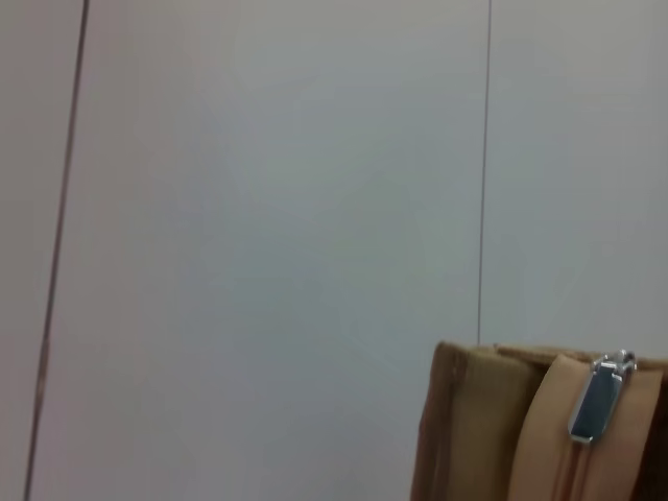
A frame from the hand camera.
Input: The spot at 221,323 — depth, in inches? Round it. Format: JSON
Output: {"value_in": 17}
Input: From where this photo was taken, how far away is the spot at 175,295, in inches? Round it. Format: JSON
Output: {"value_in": 16}
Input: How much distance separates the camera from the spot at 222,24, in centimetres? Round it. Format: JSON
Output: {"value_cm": 43}
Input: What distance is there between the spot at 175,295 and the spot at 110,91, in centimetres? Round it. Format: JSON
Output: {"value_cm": 13}
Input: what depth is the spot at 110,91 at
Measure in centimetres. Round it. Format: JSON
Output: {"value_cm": 38}
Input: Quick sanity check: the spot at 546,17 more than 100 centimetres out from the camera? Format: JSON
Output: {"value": false}
